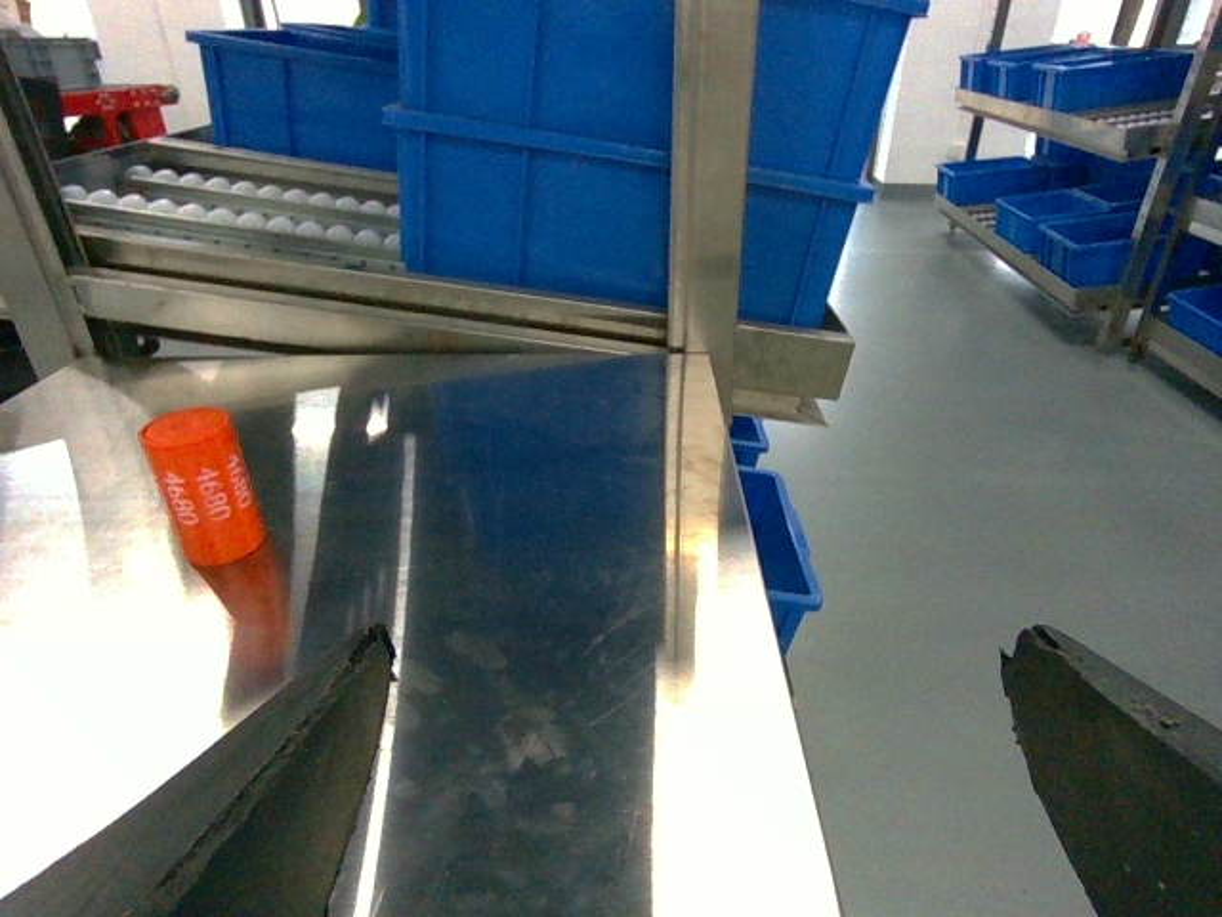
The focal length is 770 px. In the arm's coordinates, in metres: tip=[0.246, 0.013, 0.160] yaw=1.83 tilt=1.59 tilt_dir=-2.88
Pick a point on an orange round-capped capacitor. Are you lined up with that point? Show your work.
Orange round-capped capacitor: at (193, 449)
Spot straight below the gripper: below the image
Gap right in the image ≈ -0.246 m
Gap up in the image ≈ 0.283 m
Image right, in the arm's axes = (cos(yaw), sin(yaw)) = (cos(1.83), sin(1.83)) = (-0.256, 0.967)
Image up, in the arm's axes = (-sin(yaw), cos(yaw)) = (-0.967, -0.256)
Move = gap right × image right + gap up × image up = -0.246 × (-0.256, 0.967) + 0.283 × (-0.967, -0.256) = (-0.211, -0.310) m
Goal = tip + move = (0.246, 0.013) + (-0.211, -0.310) = (0.035, -0.297) m
Distance to move = √((-0.211)² + (-0.310)²) = 0.375 m
Lined up (within 0.02 m)? 0.375 ≥ 0.02, so no
